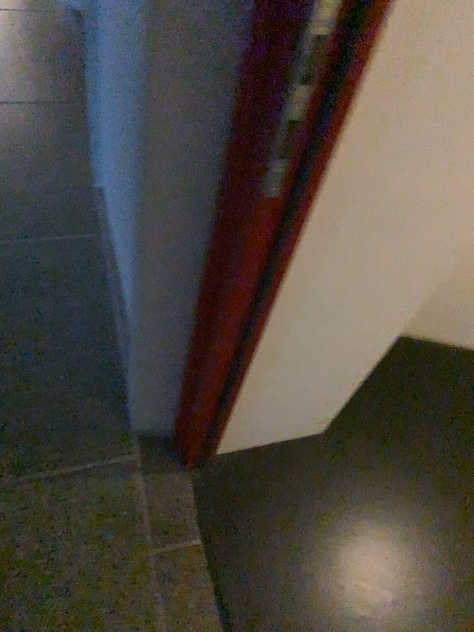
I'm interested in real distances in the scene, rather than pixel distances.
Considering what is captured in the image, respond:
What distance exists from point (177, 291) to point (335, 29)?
47 cm

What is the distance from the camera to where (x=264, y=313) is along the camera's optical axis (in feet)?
2.50

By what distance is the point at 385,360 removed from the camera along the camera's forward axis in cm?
151

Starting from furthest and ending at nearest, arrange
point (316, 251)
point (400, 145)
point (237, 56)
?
point (316, 251) → point (400, 145) → point (237, 56)

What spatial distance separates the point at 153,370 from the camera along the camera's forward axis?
3.45 feet

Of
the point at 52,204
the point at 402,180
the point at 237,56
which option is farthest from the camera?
the point at 52,204

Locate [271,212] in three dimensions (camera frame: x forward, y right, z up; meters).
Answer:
(0.63, 0.04, 0.12)

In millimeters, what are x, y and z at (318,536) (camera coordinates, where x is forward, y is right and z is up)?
(1219, 192, -527)

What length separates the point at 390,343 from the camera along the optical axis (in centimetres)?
99

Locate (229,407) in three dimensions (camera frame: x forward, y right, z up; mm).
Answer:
(1014, -13, -190)

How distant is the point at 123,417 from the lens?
50.6 inches

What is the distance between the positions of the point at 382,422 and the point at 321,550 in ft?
1.29

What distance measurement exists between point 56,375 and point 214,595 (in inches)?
25.4

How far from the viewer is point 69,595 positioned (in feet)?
3.50

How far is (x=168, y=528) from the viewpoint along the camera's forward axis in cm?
117

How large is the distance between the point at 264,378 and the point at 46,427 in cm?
59

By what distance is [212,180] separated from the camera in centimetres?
63

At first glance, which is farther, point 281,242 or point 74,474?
point 74,474

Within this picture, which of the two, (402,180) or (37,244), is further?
(37,244)

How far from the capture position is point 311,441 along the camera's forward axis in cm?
135

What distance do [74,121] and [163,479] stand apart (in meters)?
1.38

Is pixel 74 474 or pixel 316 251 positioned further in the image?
pixel 74 474

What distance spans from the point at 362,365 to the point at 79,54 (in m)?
1.88
